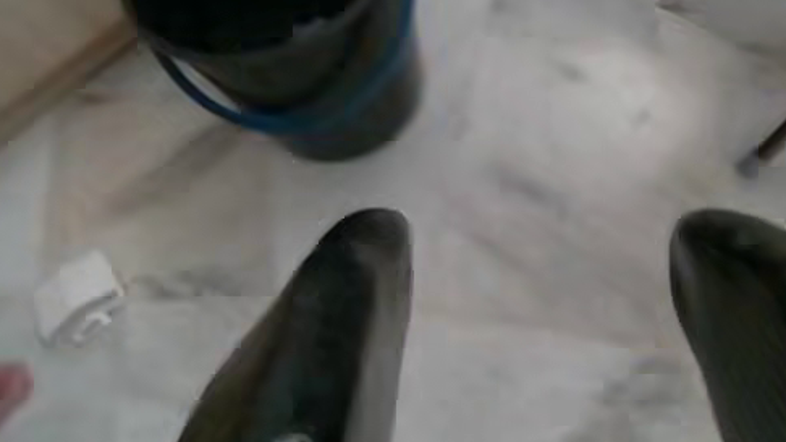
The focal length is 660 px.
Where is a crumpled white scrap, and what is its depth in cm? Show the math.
Position in the image: (81, 297)
Opposite edges: (36, 321), (117, 280)
Span in pixels = √((117 − 36)² + (321 − 280)²) = 91 px
Physical span ≈ 10.9 cm
Distance = focal length × physical span ÷ span in pixels = 660 × 10.9 ÷ 91 = 79.1 cm
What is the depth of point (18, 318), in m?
0.827
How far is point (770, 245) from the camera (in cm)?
7.6
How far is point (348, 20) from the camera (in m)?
0.564
